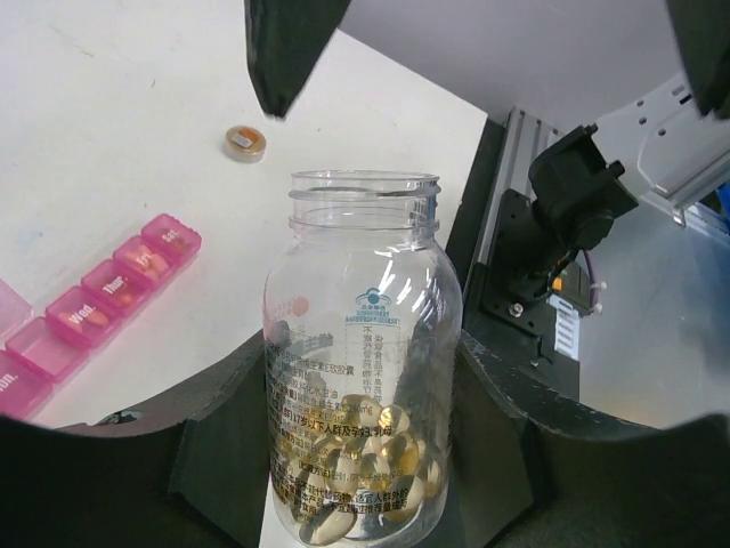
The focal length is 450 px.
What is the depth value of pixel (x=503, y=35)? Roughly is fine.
63 centimeters

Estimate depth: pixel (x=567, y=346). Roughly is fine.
45 centimeters

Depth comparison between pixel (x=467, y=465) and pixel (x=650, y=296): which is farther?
pixel (x=650, y=296)

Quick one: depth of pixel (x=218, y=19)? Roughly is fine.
55 centimeters

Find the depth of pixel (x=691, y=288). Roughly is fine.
59 centimeters

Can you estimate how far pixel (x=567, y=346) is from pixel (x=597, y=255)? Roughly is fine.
17 centimeters

